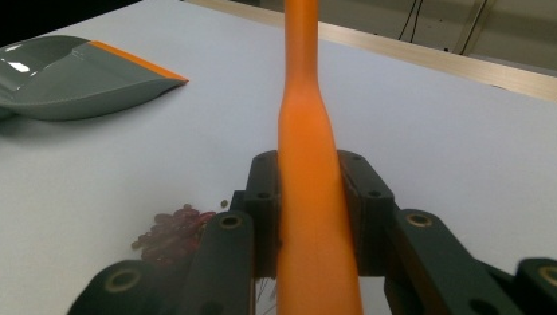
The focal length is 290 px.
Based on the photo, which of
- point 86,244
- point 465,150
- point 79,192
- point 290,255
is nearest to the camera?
point 290,255

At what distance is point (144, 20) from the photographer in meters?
0.435

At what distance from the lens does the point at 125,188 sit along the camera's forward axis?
0.208 metres

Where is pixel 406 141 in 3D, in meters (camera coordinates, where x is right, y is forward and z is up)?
(0.104, 0.236, 0.013)

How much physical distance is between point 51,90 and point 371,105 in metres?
0.324

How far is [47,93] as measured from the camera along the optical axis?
297mm

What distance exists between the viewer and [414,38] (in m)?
1.283

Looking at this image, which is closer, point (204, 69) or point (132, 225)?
point (132, 225)

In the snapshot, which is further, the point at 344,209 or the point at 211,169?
the point at 211,169

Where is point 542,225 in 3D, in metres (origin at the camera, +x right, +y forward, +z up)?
(0.165, 0.179, -0.043)

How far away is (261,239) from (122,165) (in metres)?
0.187

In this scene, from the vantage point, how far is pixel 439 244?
61 mm

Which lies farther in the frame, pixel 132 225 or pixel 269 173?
pixel 132 225

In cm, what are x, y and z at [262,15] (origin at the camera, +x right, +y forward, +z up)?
(-2.7, 48.7, 23.8)

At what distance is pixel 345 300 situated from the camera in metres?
0.066

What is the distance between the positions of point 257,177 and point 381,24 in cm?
143.5

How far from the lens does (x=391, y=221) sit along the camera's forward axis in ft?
0.241

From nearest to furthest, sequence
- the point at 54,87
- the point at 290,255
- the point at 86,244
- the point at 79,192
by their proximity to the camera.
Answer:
the point at 290,255 → the point at 86,244 → the point at 79,192 → the point at 54,87

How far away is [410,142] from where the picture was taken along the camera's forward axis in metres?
0.235

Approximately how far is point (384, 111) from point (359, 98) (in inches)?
1.13

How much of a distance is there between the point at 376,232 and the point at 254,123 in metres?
0.193

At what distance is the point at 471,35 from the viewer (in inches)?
45.92

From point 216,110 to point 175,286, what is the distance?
0.741 feet
